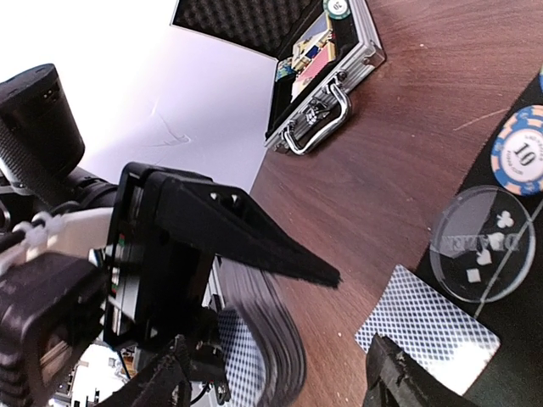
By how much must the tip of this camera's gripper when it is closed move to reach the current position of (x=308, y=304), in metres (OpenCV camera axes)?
(0.028, 0.041, 0.162)

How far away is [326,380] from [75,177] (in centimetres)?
23.4

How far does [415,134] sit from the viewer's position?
0.633 feet

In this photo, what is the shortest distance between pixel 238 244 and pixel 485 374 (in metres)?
0.134

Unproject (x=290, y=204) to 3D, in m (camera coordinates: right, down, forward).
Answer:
(0.018, 0.004, 0.349)

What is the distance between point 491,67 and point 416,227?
0.121m

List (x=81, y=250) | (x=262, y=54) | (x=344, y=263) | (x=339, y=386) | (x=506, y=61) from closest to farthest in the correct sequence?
(x=81, y=250) < (x=506, y=61) < (x=339, y=386) < (x=344, y=263) < (x=262, y=54)

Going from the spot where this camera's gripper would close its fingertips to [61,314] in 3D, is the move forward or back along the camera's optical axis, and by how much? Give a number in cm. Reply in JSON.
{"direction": "back", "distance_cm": 3.2}

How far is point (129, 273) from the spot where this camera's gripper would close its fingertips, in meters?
0.074

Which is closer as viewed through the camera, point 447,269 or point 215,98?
point 447,269

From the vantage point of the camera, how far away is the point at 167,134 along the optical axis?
49.5cm

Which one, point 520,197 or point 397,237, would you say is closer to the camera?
point 520,197

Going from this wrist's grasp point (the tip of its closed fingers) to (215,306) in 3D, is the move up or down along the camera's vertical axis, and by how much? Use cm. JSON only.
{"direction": "down", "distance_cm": 12.7}

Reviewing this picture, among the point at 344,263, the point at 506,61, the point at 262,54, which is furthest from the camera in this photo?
the point at 262,54

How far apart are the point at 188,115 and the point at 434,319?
1.598ft

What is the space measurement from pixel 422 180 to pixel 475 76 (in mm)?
83

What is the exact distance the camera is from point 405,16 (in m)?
0.231

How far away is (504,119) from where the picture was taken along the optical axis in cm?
12.4

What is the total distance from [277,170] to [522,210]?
34.2 cm

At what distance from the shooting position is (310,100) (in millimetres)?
303

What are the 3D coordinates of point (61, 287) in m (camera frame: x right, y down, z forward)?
(-0.060, 0.024, 0.062)

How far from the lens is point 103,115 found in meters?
0.444

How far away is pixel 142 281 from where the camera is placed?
0.373 ft

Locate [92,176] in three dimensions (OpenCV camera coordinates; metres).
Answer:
(-0.122, -0.016, 0.165)

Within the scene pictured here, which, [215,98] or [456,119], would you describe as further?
[215,98]

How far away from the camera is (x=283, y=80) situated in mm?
429

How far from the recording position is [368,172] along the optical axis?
0.765ft
